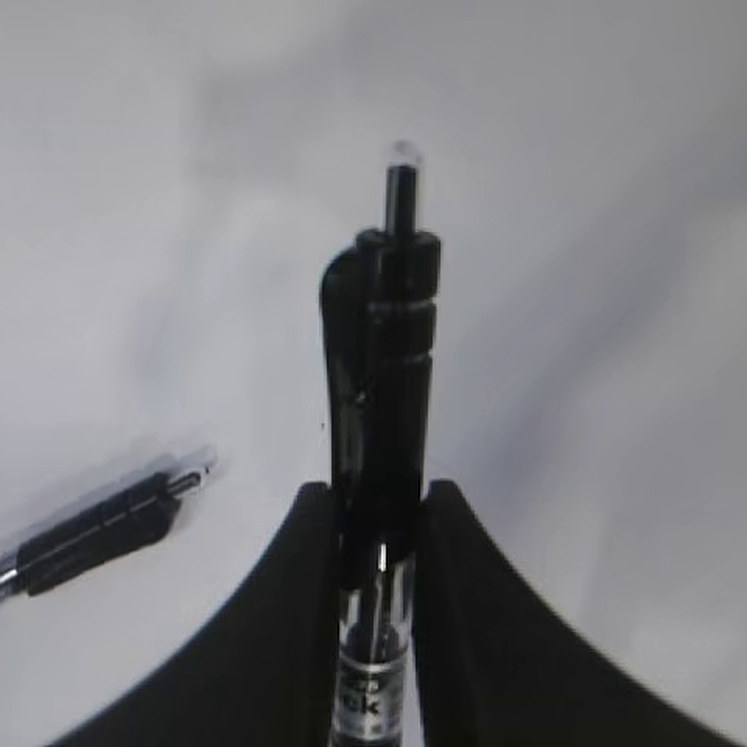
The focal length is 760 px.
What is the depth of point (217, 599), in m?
0.208
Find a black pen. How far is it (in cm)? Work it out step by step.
Location: (385, 360)
Opposite edges: (331, 443), (424, 449)
Size in pixels = √((424 - 331)² + (449 - 443)²) = 93 px
Actual size ≈ 1.3 cm
Depth = focal length × actual size / size in pixels = 760 × 1.3 / 93 = 10.6 cm
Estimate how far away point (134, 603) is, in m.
0.210
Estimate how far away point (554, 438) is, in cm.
19.5
